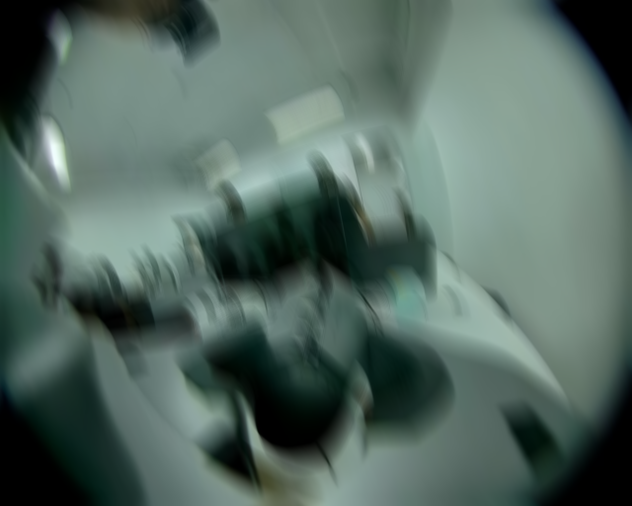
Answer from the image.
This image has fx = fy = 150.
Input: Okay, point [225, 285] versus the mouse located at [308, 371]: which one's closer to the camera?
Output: Between point [225, 285] and the mouse located at [308, 371], the one more in the foreground is the mouse located at [308, 371].
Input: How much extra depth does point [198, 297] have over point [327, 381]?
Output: Point [198, 297] is farther from the camera than point [327, 381] by 3.5 cm.
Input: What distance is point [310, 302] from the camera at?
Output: The camera is separated from point [310, 302] by 10.6 cm.
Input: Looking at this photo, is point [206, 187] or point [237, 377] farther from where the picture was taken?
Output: Between point [237, 377] and point [206, 187], the one that lies farther from the camera is point [206, 187].
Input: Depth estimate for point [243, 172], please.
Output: The camera is separated from point [243, 172] by 334.9 cm.
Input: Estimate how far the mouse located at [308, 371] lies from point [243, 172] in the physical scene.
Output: The 3D distance between point [243, 172] and the mouse located at [308, 371] comes to 429.6 cm.
